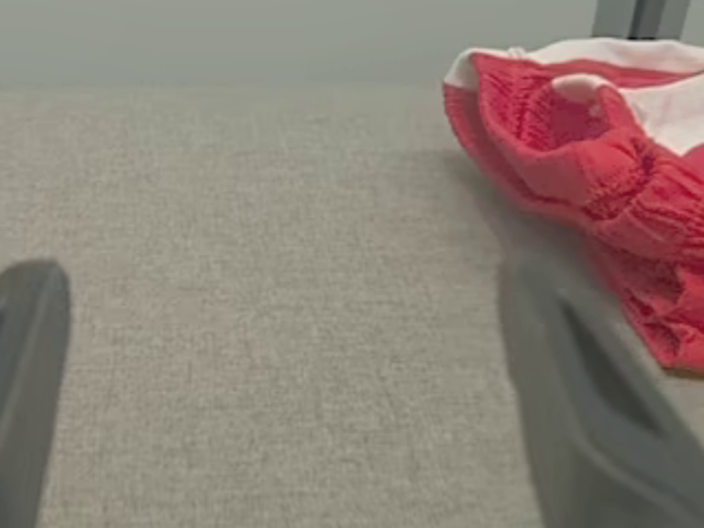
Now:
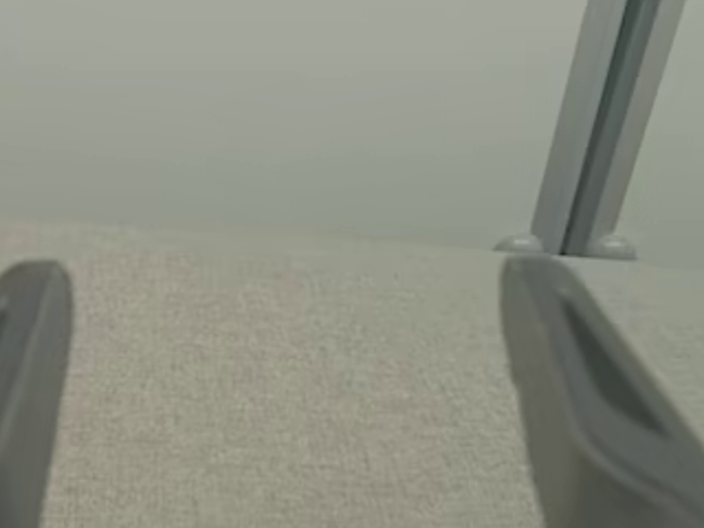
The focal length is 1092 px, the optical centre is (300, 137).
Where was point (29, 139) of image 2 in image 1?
[59, 16]
